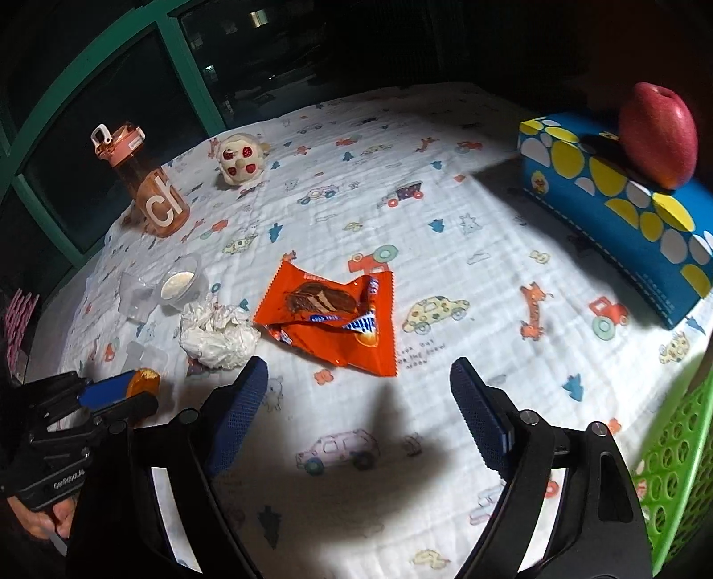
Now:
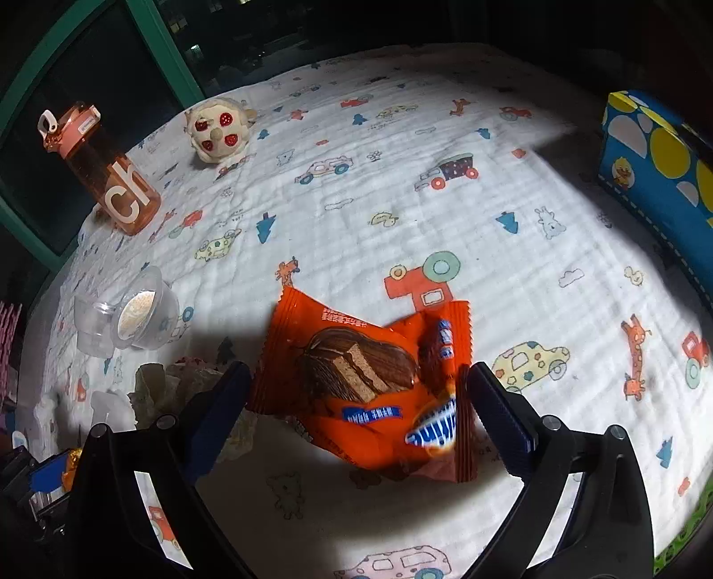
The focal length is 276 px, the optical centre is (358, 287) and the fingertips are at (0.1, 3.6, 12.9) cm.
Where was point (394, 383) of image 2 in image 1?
[342, 310]
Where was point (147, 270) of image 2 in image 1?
[187, 256]
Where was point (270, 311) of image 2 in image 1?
[273, 277]
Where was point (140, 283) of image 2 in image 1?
[178, 267]
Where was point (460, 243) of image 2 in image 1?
[400, 239]
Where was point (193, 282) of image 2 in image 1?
[220, 267]
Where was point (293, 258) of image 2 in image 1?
[292, 251]
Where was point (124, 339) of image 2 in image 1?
[166, 299]
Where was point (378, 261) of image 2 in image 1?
[346, 251]
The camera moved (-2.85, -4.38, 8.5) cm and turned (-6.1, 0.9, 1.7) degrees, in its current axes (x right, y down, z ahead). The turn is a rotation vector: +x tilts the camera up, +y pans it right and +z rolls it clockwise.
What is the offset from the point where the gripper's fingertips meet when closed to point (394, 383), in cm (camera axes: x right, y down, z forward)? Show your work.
Match in image 1: (342, 310)
Lens distortion: small
With the camera's turn undone = (342, 310) rotated by (6.1, -0.9, -1.7) degrees = (338, 281)
Parallax in y = 281 - 383 = -102 px
Pixels from centre = 281 - 287 = -6 px
Depth = (focal length · move down - pixels from centre · move ahead) / parallax = (276 · (-4.38) - (-6) · 8.5) / (-102) = (-1208.88 - (-51)) / (-102) = -1157.88 / (-102) = 11.4 cm
Right of the camera ≈ 1.6 cm
Down from the camera ≈ 4.2 cm
From the fingertips = (right, down, depth) - fingertips = (1.6, 4.2, 11.4) - (0.1, 3.6, 12.9) = (1.5, 0.6, -1.5) cm
If I closed now, would that point be between the fingertips? yes
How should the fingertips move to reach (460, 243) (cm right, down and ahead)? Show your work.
Match in image 1: (400, 239)
Lens distortion: too large to triangulate
Estimated depth ≈ 15.4 cm
Right of the camera ≈ 6.0 cm
Down from the camera ≈ -2.6 cm
From the fingertips = (right, down, depth) - fingertips = (6.0, -2.6, 15.4) - (0.1, 3.6, 12.9) = (5.9, -6.2, 2.5) cm
If I closed now, would that point be between the fingertips? no
